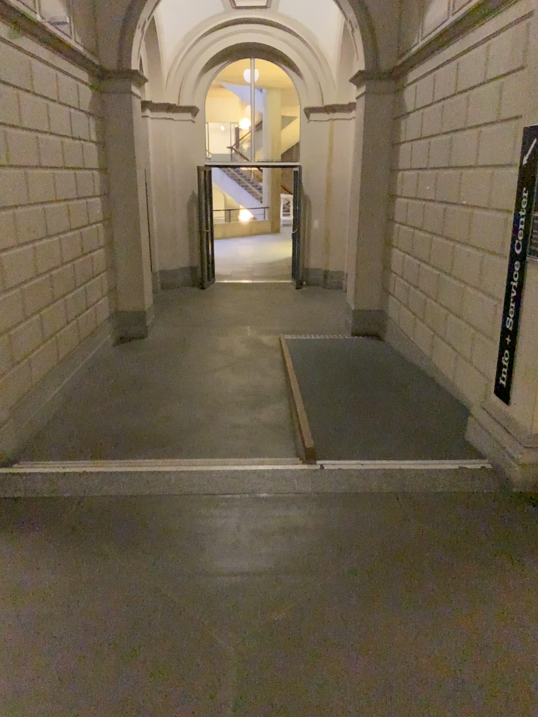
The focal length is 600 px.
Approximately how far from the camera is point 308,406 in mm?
4418

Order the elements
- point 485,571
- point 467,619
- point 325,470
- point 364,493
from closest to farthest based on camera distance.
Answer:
1. point 467,619
2. point 485,571
3. point 364,493
4. point 325,470

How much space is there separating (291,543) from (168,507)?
669mm

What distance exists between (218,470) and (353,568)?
105cm

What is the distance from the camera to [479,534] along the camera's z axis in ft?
8.91

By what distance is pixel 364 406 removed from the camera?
177 inches

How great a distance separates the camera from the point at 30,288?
15.0 ft

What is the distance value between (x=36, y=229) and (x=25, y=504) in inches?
96.7

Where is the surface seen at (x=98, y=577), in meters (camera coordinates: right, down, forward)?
(-0.69, 0.92, 2.43)

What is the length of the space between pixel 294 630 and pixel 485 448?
1849mm

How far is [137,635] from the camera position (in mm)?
2123

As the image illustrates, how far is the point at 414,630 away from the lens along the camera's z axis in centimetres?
215

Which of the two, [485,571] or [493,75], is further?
[493,75]

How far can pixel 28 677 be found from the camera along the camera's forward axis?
1.95 metres

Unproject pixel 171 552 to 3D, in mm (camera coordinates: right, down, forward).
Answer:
(-422, 876, 2598)

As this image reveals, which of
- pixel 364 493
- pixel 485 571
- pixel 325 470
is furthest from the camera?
pixel 325 470

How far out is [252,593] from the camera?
7.66 ft

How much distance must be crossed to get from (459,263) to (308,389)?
154 cm

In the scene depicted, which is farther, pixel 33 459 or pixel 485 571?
pixel 33 459

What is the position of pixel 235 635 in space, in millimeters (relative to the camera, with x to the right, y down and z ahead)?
(-115, 1014, 2121)

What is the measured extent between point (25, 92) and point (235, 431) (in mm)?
2985

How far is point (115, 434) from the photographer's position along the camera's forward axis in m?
4.65
